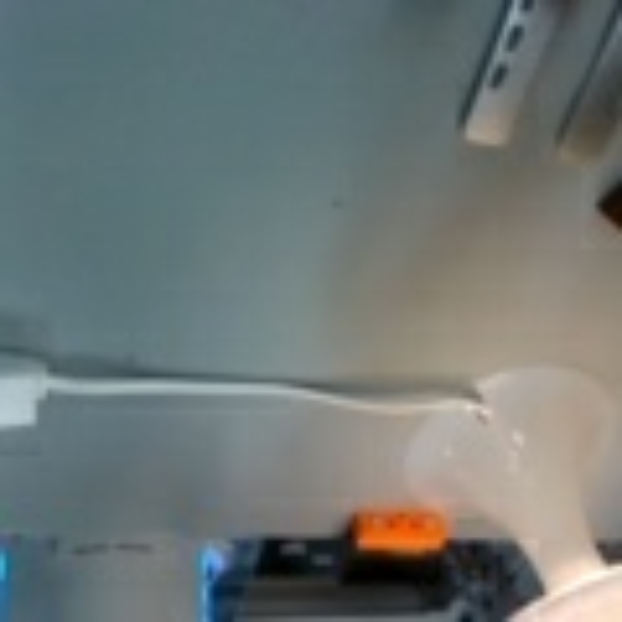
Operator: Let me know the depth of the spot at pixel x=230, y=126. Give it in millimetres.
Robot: 311
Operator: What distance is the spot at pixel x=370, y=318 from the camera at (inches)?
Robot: 15.2
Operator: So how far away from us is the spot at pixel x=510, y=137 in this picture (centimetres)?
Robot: 33.9
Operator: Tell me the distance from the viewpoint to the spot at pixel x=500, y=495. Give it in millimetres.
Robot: 445
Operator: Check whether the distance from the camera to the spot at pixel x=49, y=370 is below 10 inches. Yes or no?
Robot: no
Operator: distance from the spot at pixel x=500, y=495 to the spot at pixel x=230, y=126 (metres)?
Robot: 0.257
